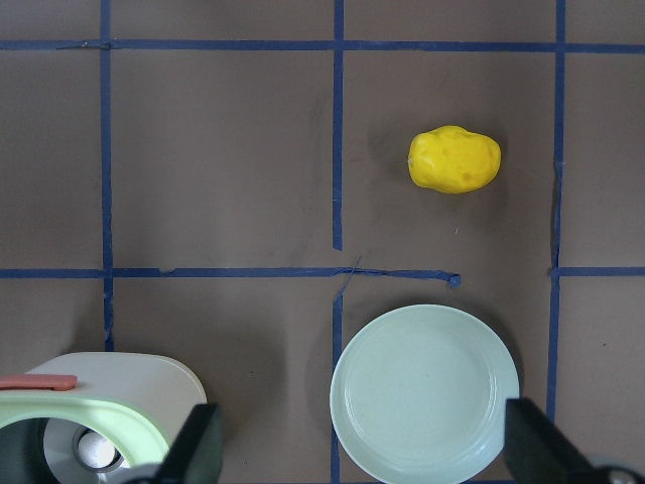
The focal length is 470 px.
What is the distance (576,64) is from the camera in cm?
49.0

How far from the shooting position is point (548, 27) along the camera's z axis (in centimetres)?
48.7

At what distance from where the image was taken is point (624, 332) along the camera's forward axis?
506 mm

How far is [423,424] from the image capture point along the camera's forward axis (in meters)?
0.50

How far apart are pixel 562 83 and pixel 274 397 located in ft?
1.48

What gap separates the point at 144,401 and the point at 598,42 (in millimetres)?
556

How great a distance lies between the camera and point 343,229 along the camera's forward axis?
0.50 metres

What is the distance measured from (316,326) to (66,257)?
275 millimetres

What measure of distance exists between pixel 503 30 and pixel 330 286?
32.3cm

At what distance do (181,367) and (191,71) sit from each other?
0.990ft

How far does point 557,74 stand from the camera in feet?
1.61

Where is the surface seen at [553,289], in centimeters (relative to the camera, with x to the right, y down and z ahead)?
(24.6, 5.1, 50.2)

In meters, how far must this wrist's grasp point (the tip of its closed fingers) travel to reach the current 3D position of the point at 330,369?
0.35

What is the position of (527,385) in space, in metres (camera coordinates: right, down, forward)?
(0.220, 0.156, 0.509)

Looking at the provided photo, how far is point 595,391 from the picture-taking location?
1.669 feet

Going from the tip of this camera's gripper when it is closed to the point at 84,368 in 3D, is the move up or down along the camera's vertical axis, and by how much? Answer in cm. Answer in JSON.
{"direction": "down", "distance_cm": 5.6}

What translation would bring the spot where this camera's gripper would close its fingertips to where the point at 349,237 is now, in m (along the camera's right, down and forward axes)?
(0.014, -0.062, 0.336)

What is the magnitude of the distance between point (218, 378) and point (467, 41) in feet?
1.45

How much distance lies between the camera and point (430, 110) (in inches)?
19.29

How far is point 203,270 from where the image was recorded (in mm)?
496

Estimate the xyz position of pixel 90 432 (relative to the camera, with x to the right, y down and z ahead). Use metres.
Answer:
(-0.224, 0.181, 0.446)

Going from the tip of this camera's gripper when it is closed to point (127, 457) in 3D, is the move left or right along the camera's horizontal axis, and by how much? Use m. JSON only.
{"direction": "left", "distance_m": 0.151}
